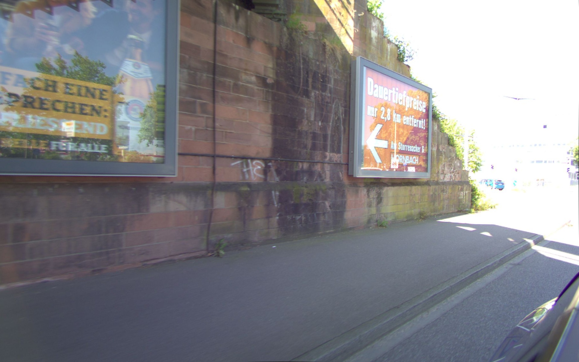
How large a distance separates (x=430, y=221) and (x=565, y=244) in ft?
9.77

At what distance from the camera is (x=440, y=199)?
35.0ft

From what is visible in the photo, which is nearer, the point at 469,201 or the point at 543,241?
the point at 543,241

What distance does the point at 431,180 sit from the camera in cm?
1056

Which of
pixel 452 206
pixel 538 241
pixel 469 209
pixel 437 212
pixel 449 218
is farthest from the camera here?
pixel 469 209

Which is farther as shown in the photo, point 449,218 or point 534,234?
point 449,218

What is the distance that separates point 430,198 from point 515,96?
103 feet

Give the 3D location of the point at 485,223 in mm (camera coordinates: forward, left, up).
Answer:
(9023, -6019, -1337)

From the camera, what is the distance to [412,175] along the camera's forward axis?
182 feet

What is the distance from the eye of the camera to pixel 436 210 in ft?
34.5

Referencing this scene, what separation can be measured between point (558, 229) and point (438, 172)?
3.56m

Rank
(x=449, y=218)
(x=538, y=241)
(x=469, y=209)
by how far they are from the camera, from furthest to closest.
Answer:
(x=469, y=209) > (x=449, y=218) > (x=538, y=241)

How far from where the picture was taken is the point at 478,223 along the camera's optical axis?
8957 millimetres

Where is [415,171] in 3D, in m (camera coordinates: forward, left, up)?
(55.15, -23.84, 1.12)

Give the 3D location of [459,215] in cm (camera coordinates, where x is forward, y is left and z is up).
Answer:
(1071, -622, -129)

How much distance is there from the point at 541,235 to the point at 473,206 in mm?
5528

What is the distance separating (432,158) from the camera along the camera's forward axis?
9851 millimetres

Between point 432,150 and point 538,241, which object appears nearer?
point 538,241

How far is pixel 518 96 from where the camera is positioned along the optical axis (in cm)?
3260

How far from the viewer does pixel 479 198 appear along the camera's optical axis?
12965 mm

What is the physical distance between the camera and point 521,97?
32.8 meters

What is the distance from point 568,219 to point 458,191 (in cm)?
348

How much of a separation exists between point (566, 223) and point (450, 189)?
3.51 metres
